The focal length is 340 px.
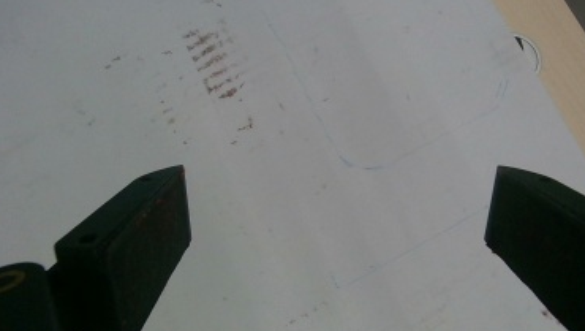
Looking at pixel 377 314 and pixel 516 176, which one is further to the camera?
pixel 377 314

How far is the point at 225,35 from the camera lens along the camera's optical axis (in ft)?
1.02

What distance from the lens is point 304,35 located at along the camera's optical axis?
1.024 feet

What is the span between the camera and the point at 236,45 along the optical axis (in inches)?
12.21

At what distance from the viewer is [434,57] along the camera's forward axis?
311mm

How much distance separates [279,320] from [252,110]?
17.6 cm

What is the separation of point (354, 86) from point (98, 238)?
0.893ft

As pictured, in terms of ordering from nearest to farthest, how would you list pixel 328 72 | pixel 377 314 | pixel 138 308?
pixel 138 308, pixel 377 314, pixel 328 72

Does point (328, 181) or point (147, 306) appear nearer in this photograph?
point (147, 306)

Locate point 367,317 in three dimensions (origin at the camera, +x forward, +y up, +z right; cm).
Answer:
(27.8, -12.3, 6.1)

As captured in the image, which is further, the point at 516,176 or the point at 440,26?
the point at 440,26

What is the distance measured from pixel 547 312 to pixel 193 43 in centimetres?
38.2

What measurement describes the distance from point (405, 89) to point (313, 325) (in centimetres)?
21.7

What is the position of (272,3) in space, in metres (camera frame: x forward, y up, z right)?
(0.316, 0.149, -0.018)

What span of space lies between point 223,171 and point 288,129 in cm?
6.6

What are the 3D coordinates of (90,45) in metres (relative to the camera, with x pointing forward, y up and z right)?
(0.309, 0.107, -0.179)

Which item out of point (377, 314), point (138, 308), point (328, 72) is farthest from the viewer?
point (328, 72)

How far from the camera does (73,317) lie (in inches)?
2.55

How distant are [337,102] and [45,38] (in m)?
0.27

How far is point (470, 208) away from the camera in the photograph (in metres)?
0.29

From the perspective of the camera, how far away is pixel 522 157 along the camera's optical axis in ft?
0.98

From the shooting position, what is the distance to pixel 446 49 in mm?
312

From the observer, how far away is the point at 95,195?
0.29 meters
